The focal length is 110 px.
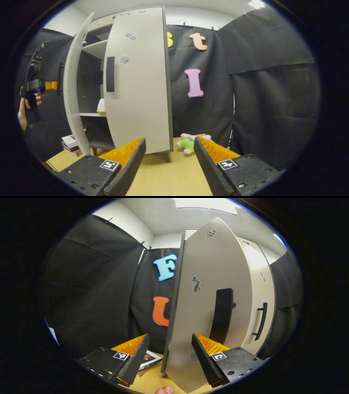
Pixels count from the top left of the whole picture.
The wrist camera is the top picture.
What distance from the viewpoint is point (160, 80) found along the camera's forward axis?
0.409 m

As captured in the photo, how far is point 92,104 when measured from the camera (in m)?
0.509

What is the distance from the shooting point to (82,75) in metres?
0.409

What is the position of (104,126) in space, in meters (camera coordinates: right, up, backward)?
(-0.529, -0.245, -0.616)

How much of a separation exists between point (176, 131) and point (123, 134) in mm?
689

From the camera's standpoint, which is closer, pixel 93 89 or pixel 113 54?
pixel 113 54

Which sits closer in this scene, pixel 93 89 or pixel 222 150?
pixel 222 150

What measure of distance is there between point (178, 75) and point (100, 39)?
2.647 ft

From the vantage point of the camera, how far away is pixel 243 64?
30.66 inches

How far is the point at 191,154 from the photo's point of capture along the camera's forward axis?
51.7 cm

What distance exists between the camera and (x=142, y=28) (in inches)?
14.04

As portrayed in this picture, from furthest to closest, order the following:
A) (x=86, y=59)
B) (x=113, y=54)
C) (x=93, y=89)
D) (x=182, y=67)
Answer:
(x=182, y=67)
(x=93, y=89)
(x=86, y=59)
(x=113, y=54)

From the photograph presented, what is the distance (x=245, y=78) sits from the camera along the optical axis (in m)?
0.798

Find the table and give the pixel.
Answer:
(166, 180)

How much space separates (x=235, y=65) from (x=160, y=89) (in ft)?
2.989

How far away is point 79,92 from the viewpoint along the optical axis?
0.384m

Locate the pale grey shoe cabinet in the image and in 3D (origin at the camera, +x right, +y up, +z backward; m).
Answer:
(137, 78), at (-0.141, 0.087, -0.371)

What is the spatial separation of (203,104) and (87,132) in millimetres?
1000

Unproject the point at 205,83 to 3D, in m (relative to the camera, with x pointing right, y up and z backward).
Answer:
(0.312, 0.161, -0.983)
